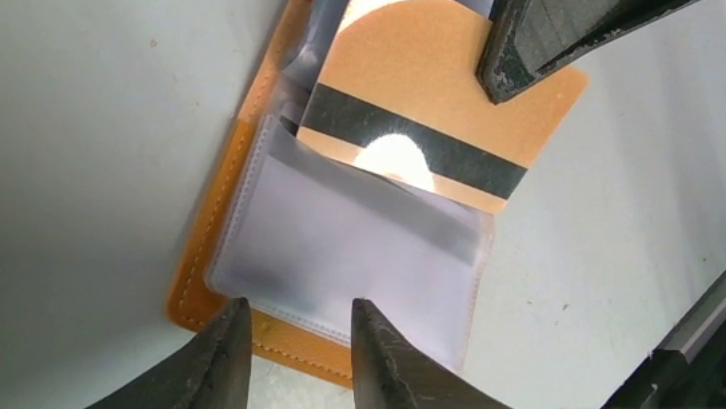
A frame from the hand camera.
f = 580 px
teleop check: sideways distance from claw to the wallet at (308,349)? Report lengths in inches. Format: JSON Count left as positive. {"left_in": -0.1}
What is the depth value of the wallet at (308,349)? Report lengths in inches. Format: JSON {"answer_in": 6.5}
